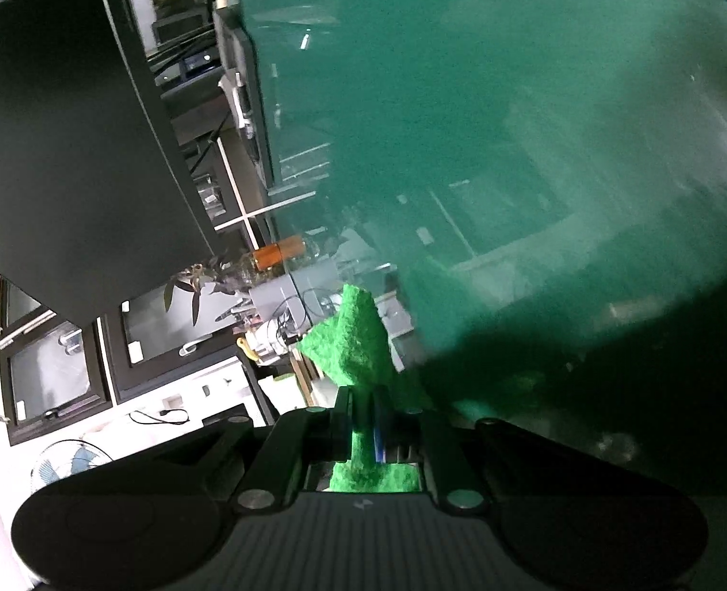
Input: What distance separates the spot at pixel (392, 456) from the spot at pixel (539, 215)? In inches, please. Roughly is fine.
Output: About 3 in.
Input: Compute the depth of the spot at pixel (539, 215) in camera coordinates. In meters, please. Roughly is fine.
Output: The depth is 0.07 m.
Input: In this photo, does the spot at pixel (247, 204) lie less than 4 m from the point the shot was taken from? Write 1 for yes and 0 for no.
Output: 1
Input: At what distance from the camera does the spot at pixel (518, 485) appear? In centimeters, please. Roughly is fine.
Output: Its depth is about 6 cm.
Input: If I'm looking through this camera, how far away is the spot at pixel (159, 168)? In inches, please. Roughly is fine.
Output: It's roughly 15 in from the lens.
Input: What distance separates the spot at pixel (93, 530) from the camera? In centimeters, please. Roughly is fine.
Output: Approximately 4 cm.
